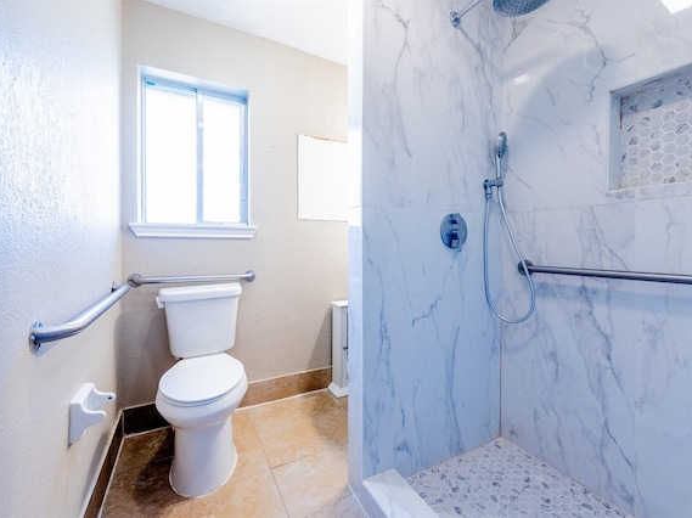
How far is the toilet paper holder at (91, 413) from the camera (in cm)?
93.6
